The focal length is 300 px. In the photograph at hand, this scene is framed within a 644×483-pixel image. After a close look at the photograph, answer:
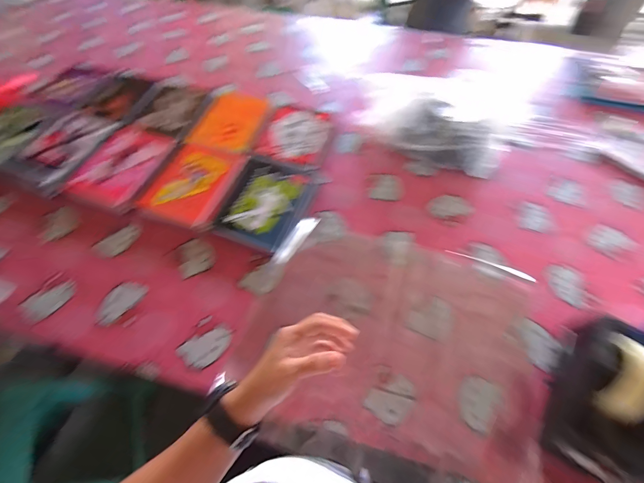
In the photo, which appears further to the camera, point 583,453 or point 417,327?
point 417,327

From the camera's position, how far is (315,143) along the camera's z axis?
2.374 feet

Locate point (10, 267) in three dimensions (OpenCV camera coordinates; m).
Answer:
(-0.675, 0.056, 0.651)

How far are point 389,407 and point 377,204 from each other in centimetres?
40.7

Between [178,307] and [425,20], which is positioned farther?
[425,20]

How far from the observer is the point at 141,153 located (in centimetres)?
73.1

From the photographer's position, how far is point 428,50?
95.7cm

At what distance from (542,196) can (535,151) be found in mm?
119

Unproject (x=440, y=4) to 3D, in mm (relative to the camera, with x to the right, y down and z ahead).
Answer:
(621, -1248, 1580)

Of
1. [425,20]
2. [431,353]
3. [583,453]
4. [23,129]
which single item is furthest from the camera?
[425,20]

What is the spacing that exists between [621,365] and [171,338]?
66.5cm

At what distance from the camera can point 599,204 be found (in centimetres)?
66.8

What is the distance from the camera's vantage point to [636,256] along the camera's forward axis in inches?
23.46

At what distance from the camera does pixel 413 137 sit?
70.9 centimetres

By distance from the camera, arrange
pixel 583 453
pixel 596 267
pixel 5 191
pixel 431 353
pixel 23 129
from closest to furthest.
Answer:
pixel 583 453 < pixel 431 353 < pixel 596 267 < pixel 5 191 < pixel 23 129

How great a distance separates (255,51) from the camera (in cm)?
97.9

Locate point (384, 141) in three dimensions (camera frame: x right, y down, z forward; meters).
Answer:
(0.151, -0.240, 0.721)

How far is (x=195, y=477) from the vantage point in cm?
29.1

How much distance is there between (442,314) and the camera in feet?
1.77

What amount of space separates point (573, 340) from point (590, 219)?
1.033 ft

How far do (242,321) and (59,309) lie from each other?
34.5cm

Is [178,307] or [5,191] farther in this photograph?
[5,191]

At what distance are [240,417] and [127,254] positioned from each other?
0.47 m
